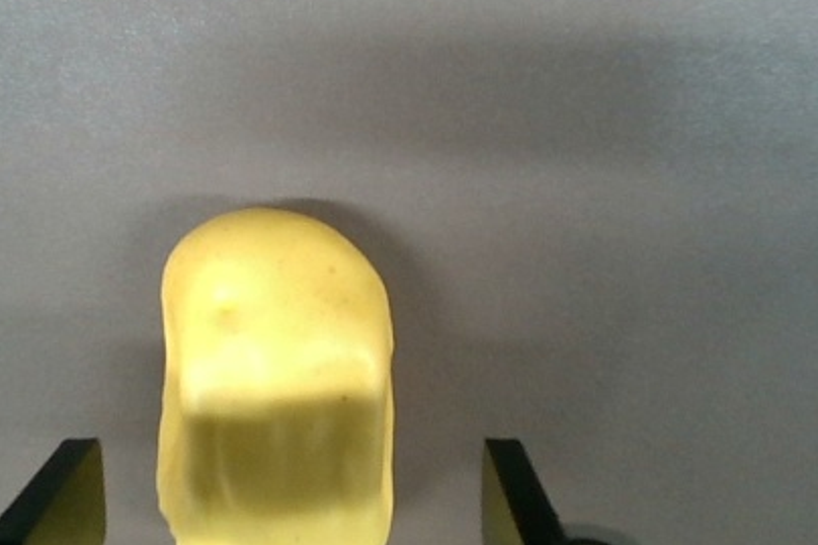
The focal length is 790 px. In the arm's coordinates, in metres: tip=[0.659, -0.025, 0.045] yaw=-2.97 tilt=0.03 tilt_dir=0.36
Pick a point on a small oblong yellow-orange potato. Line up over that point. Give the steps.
Small oblong yellow-orange potato: at (276, 489)
Spot straight below the gripper: (293, 502)
Error right in the picture ≈ -0.002 m
Error up in the picture ≈ 0.005 m
Picture right, in the arm's axes = (cos(yaw), sin(yaw)) = (cos(-2.97), sin(-2.97)) = (-0.985, -0.171)
Picture up, in the arm's axes = (-sin(yaw), cos(yaw)) = (0.171, -0.985)
Move = error right × picture right + error up × picture up = -0.002 × (-0.985, -0.171) + 0.005 × (0.171, -0.985) = (0.003, -0.005) m
Target = tip + move = (0.659, -0.025) + (0.003, -0.005) = (0.662, -0.030) m
Distance to move = √(0.003² + (-0.005)²) = 0.006 m
Lined up before the move (within 0.02 m)? 0.006 < 0.02, so yes
